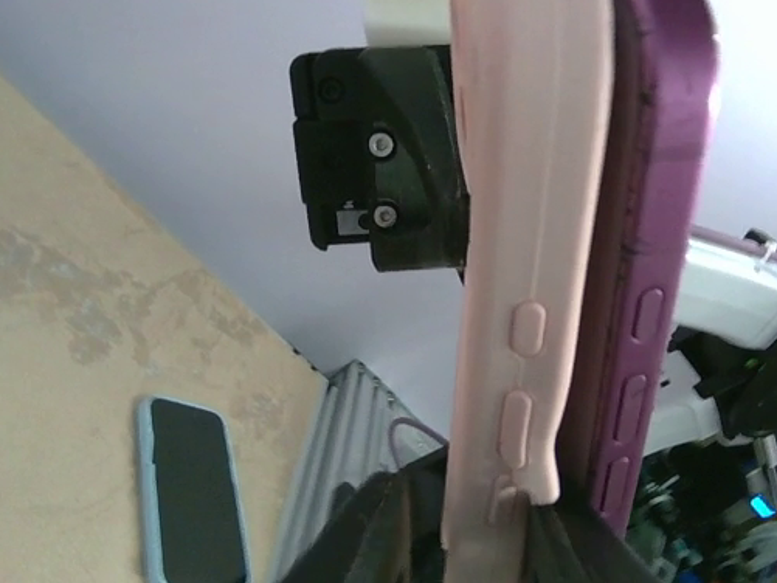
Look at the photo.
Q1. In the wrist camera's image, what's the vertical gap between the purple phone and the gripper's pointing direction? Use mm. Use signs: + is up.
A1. 70

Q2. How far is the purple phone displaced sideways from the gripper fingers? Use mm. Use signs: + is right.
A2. 18

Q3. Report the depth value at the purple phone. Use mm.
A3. 56

